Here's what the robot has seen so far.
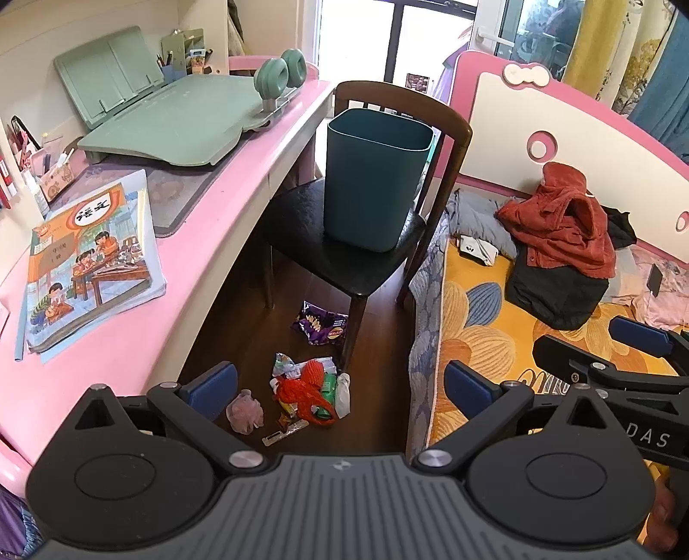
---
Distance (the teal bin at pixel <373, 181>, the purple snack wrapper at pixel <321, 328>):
63 centimeters
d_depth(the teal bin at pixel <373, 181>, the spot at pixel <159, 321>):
34 centimeters
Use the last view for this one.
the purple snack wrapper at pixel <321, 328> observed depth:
113 centimeters
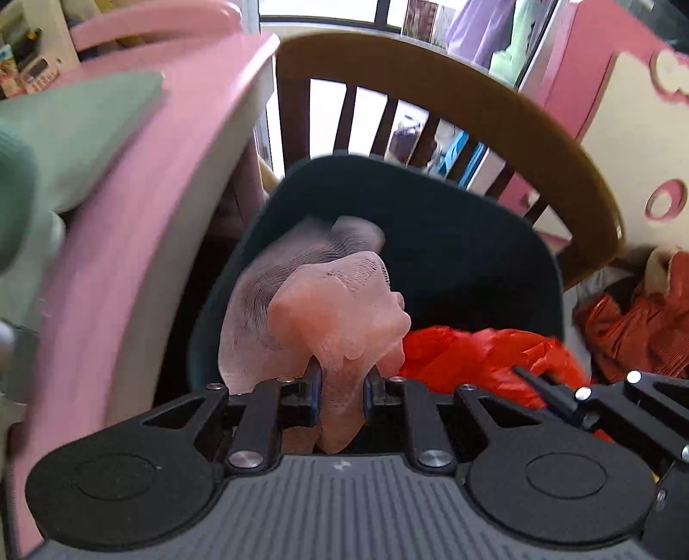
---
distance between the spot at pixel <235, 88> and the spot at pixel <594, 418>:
36 centimeters
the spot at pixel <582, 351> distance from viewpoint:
44 centimeters
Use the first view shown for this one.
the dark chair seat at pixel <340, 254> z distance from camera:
78 centimeters
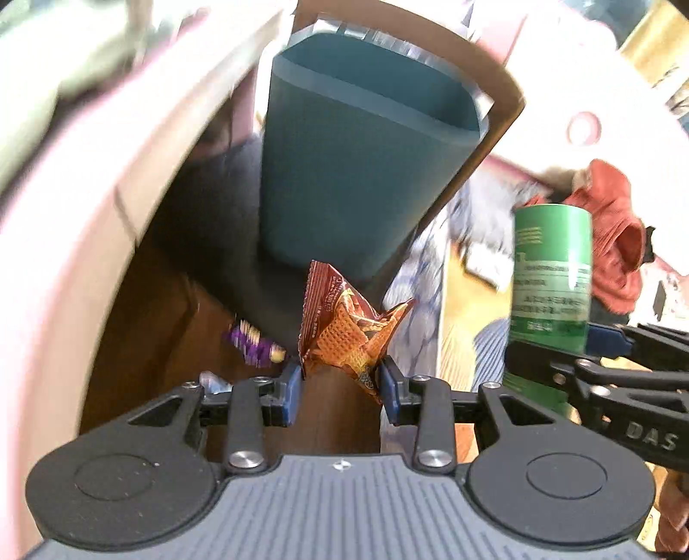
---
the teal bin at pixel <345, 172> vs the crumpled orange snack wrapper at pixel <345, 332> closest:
The crumpled orange snack wrapper
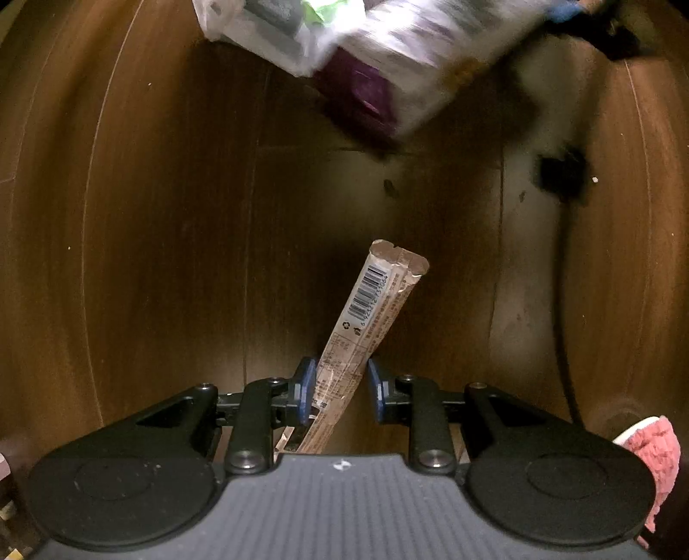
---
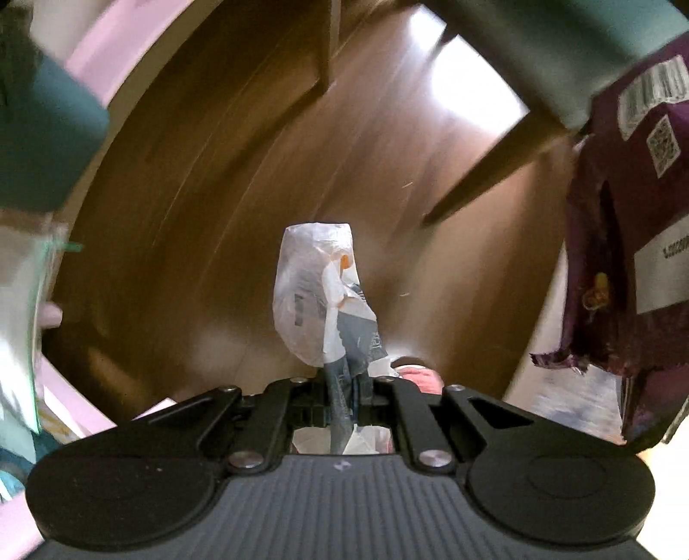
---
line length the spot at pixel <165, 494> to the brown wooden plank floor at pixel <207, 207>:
57 centimeters
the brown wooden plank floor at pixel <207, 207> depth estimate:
54 centimeters
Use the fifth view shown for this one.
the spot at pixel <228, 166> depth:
54 centimeters
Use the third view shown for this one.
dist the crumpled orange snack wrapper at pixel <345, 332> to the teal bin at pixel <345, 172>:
19 centimeters
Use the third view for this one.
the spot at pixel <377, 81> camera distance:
38 centimeters
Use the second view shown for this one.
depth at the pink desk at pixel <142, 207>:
19 centimeters
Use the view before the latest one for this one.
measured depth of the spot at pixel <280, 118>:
16 centimeters
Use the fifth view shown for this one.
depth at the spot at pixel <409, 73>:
56 centimeters
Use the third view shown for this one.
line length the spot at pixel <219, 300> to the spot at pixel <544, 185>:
77 centimeters
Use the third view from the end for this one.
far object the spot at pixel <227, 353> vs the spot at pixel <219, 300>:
The spot at pixel <227, 353>
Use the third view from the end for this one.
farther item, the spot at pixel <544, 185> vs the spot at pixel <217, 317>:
The spot at pixel <217, 317>
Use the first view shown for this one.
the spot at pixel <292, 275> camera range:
131 centimeters
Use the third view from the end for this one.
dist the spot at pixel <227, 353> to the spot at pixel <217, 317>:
11 centimeters
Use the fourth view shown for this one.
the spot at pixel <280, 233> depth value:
16 centimeters
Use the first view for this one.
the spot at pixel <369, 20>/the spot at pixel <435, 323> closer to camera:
The spot at pixel <435, 323>
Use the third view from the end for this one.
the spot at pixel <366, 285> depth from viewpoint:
49 centimeters
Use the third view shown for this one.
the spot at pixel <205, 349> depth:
80 centimeters
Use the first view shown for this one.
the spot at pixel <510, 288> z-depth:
80 centimeters
